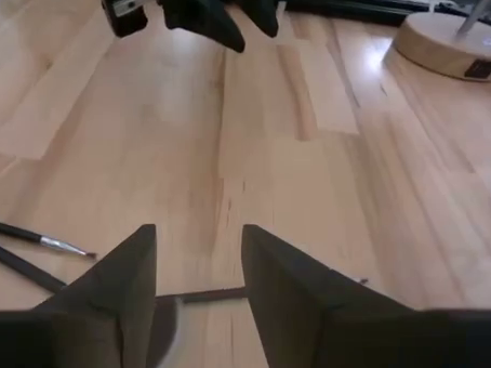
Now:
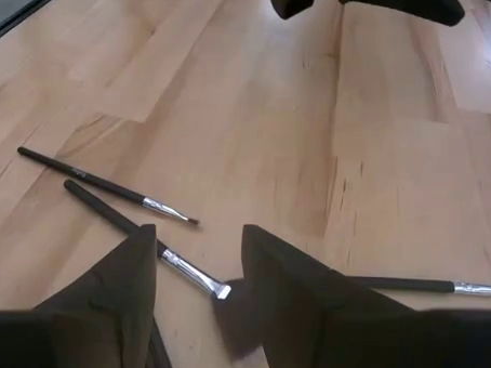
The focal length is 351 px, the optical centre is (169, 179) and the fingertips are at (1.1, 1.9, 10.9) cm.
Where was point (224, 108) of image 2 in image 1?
[120, 141]
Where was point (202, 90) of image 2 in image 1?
[99, 123]
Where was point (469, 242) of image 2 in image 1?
[330, 245]
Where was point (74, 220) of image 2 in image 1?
out of view
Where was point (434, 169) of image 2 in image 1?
[301, 182]
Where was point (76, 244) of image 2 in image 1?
out of view
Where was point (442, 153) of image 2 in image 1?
[307, 168]
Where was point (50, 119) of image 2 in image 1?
out of view
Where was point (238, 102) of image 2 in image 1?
[133, 133]
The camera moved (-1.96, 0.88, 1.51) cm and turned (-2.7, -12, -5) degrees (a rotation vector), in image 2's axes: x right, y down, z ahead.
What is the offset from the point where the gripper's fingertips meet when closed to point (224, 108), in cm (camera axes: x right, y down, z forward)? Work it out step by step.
Match in image 1: (120, 141)
Lens distortion: small
Without the rotation = (120, 141) rotated by (2.7, 12, 5) degrees = (198, 123)
Shift in x = 198 - 224 = -26 px
Pixels from centre = 198 - 169 = 29 px
Depth = (focal length * move right - pixels from centre * move ahead) / shift = (351 * (-1.96) - 29 * 1.51) / (-26) = (-687.96 - 43.79) / (-26) = -731.75 / (-26) = 28.1 cm
Right of the camera = (x - centre x) * depth / focal length = (224 - 169) * 28.1 / 351 = 4.4 cm
Down from the camera = (y - centre y) * depth / focal length = (108 - 179) * 28.1 / 351 = -5.7 cm
From the fingertips = (right, down, depth) - fingertips = (4.4, -5.7, 28.1) - (1.1, 1.9, 10.9) = (3.3, -7.6, 17.2) cm
Between the fingers? no
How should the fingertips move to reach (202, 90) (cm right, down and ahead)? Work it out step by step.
Match in image 1: (99, 123)
Lens distortion: small
Without the rotation = (99, 123) rotated by (2.7, 12, 5) degrees = (179, 104)
Shift in x = 179 - 202 = -23 px
Pixels from centre = 179 - 169 = 10 px
Depth = (focal length * move right - pixels from centre * move ahead) / shift = (351 * (-1.96) - 10 * 1.51) / (-23) = (-687.96 - 15.1) / (-23) = -703.06 / (-23) = 30.6 cm
Right of the camera = (x - centre x) * depth / focal length = (202 - 169) * 30.6 / 351 = 2.9 cm
Down from the camera = (y - centre y) * depth / focal length = (90 - 179) * 30.6 / 351 = -7.8 cm
From the fingertips = (right, down, depth) - fingertips = (2.9, -7.8, 30.6) - (1.1, 1.9, 10.9) = (1.8, -9.7, 19.7) cm
Between the fingers? no
